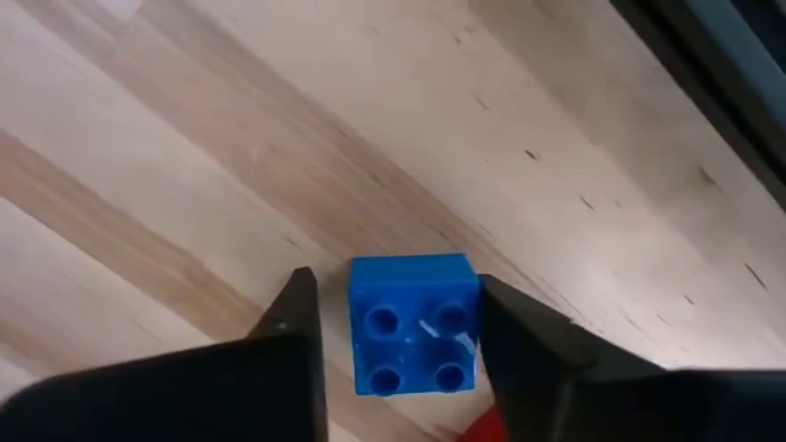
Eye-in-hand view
How wide do my fingers need to spread to hold the blue block at pixel x=412, y=322, in cm? Format: JSON
Answer: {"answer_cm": 2.9}
Guess how far the black frame rail at pixel x=726, y=74 is from the lens. Give it in cm. Format: JSON
Answer: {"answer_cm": 9.4}
Depth estimate for the blue block at pixel x=412, y=322, please. Give it in cm. Format: JSON
Answer: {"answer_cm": 9.0}
